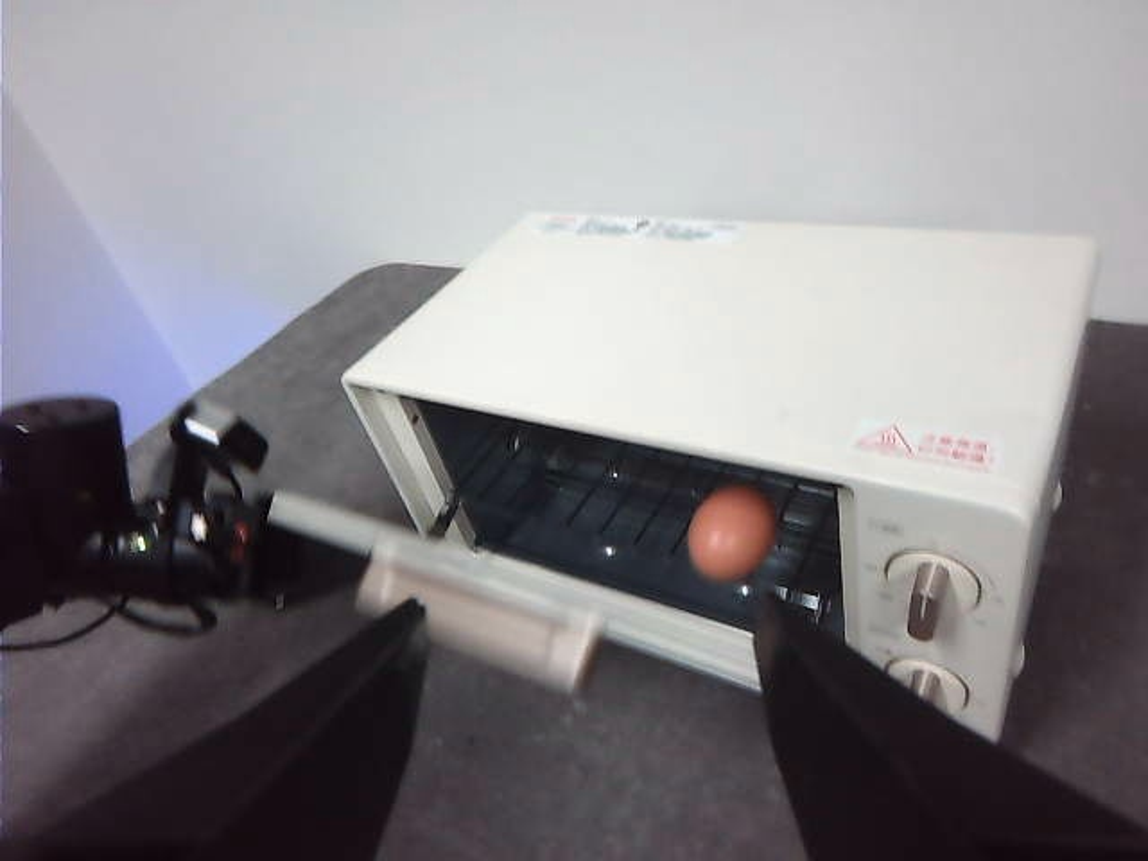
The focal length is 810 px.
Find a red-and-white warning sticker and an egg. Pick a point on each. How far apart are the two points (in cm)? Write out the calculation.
Red-and-white warning sticker: at (974, 452), depth ≈ 31.6 cm
Egg: at (730, 537), depth ≈ 41.7 cm
Difference in the image plane ≈ 9.0 cm
Depth difference = 41.7 − 31.6 = 10.1 cm
Total distance = √(difference in the image plane² + depth difference²) = √(9.0² + 10.1²) = 13.5 cm
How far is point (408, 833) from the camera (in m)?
0.461
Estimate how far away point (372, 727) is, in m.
0.098
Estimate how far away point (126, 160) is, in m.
1.176
